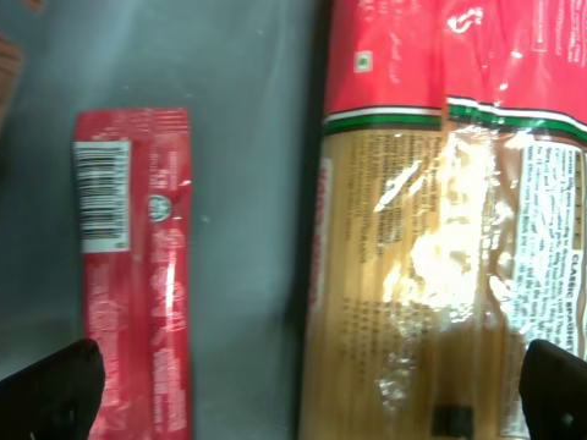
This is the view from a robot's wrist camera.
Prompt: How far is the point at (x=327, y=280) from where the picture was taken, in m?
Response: 0.100

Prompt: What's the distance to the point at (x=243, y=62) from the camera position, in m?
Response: 0.128

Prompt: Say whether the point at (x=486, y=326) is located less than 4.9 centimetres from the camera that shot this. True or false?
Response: False.

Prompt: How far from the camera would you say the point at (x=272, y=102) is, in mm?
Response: 128

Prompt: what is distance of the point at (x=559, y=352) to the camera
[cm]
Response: 7.7

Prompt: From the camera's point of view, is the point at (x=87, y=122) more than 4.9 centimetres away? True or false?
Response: True.

